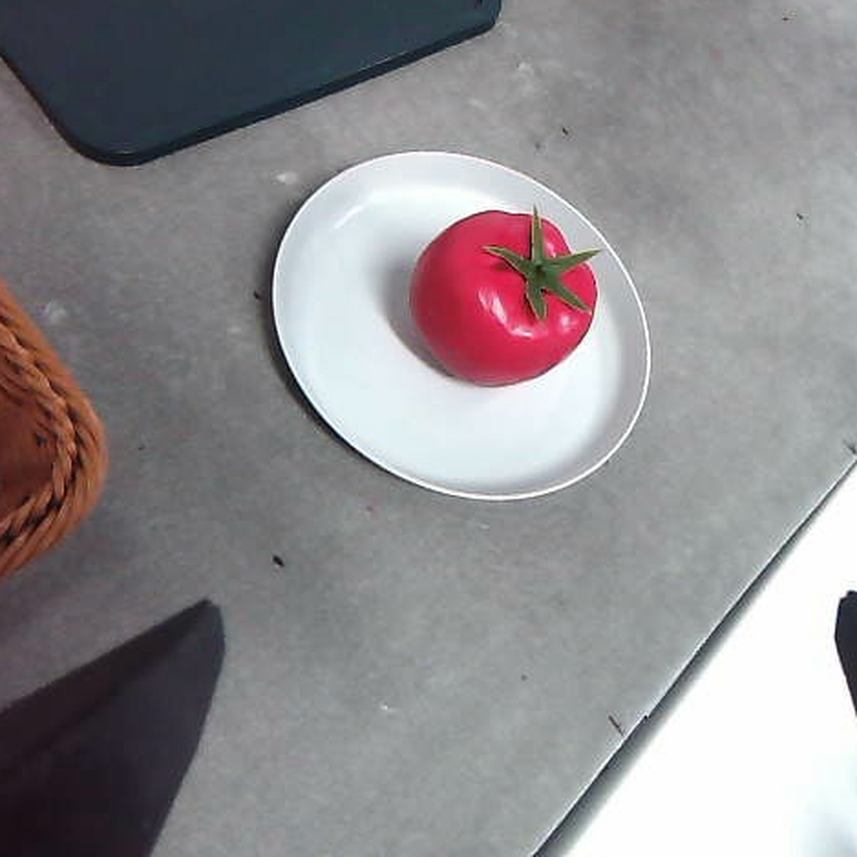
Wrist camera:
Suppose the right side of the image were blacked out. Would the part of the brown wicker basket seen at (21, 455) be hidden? no
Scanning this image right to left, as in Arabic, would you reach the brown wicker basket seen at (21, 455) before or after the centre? after
